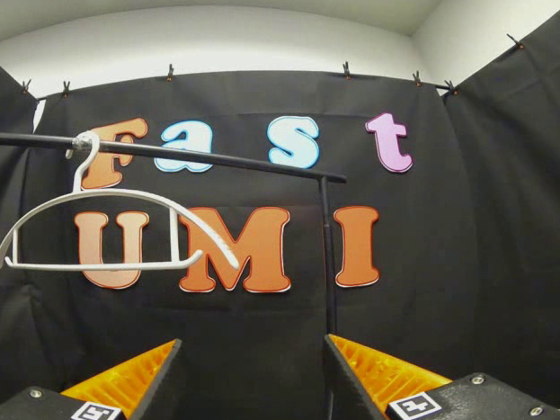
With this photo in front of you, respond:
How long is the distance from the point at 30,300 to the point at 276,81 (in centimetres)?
155.7

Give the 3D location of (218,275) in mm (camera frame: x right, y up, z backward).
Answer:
(-208, -260, -960)

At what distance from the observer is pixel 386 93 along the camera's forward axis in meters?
1.102

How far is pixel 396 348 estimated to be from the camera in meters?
0.906

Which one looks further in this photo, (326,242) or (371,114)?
(371,114)

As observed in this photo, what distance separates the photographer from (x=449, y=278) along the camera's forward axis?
95.2 cm

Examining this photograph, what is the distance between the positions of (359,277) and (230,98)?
36.24 inches

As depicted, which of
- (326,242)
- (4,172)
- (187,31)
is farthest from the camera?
(187,31)

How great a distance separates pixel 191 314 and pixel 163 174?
0.613m

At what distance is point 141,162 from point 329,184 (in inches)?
29.35

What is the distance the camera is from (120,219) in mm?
1021

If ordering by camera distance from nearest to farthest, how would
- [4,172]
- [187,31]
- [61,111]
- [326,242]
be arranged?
[326,242] → [4,172] → [61,111] → [187,31]

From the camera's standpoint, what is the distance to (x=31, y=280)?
2.941 ft

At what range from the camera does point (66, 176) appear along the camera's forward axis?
41.50 inches

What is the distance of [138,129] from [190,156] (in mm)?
842

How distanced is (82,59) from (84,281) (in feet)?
5.698

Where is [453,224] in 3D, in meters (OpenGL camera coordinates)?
(0.683, -0.065, -0.986)

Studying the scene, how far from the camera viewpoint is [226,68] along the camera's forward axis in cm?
114.0

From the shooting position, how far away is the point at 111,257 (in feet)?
3.269

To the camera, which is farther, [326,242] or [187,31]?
[187,31]

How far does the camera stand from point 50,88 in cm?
111.5

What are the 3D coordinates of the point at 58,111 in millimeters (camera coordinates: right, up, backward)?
(-1124, 588, -1085)
